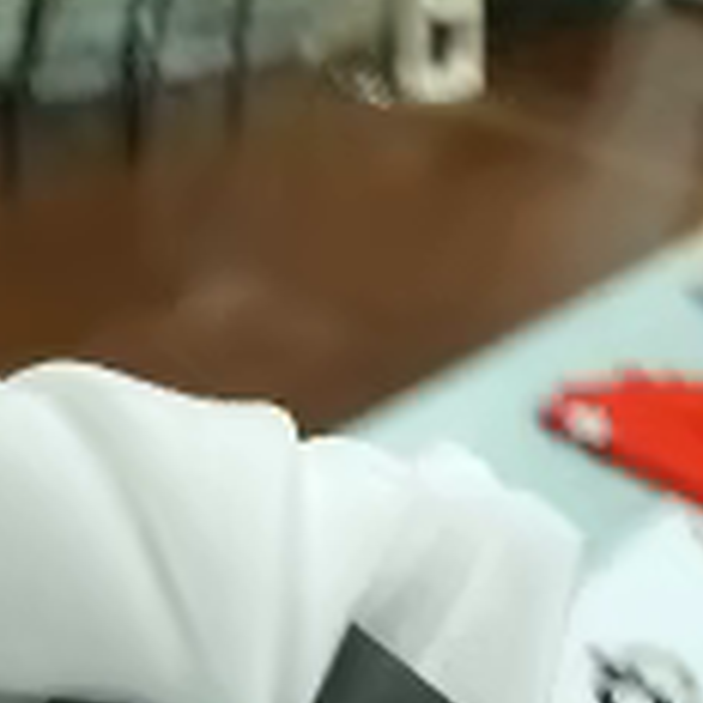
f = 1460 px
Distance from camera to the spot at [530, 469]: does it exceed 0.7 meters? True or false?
True
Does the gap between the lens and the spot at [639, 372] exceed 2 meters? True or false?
False
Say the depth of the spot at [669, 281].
1.9 meters
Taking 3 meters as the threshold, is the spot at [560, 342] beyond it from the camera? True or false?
False
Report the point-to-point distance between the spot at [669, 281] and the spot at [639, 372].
0.3 meters
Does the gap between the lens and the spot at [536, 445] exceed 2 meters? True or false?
False
